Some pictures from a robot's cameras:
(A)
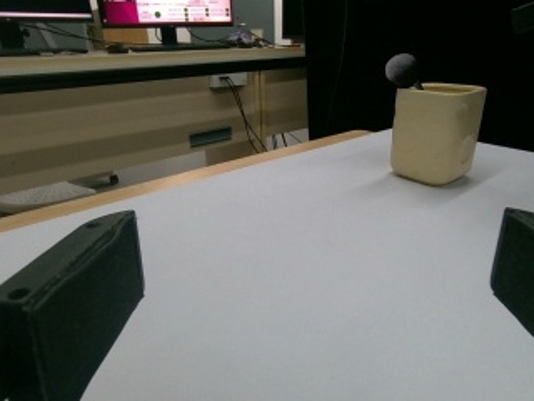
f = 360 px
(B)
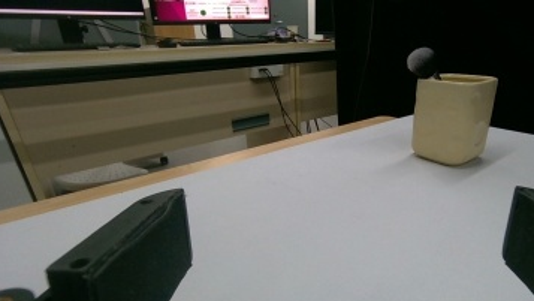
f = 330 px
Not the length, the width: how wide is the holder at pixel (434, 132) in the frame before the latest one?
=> 97 mm.
